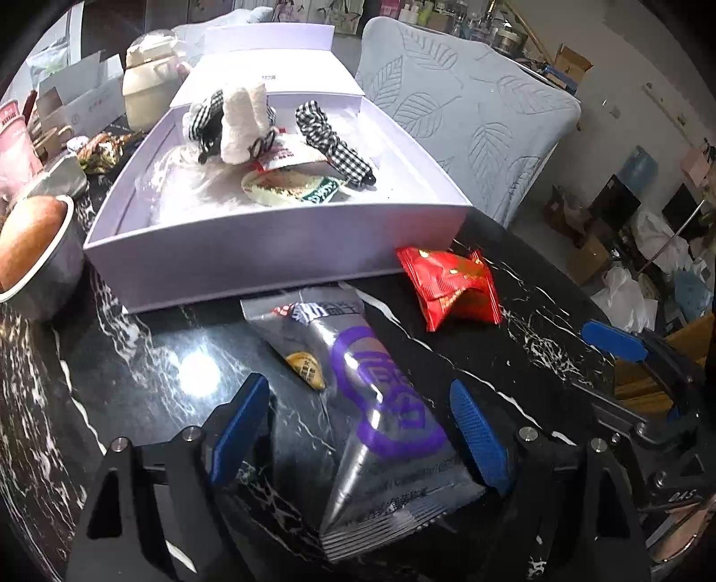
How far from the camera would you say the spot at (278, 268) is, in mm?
145 mm

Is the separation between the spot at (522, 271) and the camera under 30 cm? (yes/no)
yes

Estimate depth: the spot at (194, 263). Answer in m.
0.120 m

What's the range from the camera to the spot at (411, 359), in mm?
151 mm

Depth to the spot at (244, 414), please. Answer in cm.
8.7 cm

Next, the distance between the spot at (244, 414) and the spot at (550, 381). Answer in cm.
19.8 cm

